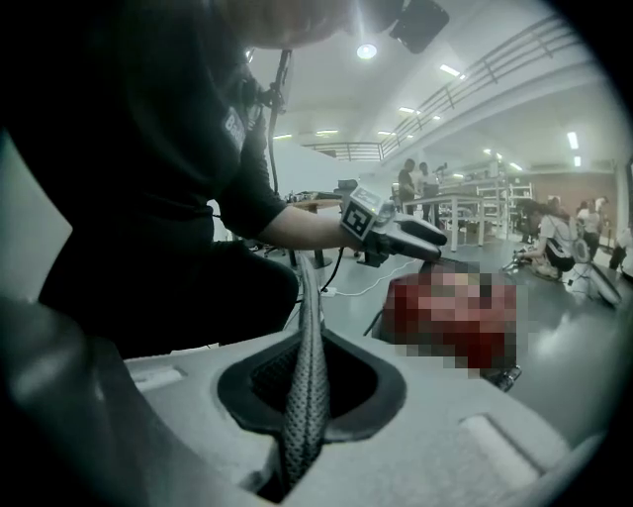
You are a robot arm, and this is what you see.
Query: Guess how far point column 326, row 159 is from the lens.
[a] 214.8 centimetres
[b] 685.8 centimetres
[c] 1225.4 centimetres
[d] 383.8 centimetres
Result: d
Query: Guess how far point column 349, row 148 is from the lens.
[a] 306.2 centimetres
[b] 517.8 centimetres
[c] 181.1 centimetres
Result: b
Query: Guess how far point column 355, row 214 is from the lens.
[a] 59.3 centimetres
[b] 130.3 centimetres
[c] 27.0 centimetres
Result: c
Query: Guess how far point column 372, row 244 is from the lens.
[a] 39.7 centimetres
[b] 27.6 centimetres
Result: b
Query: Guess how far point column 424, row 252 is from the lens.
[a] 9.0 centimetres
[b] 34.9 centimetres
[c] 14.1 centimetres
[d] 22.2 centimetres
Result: d
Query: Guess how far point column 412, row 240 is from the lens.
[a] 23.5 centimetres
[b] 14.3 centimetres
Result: a
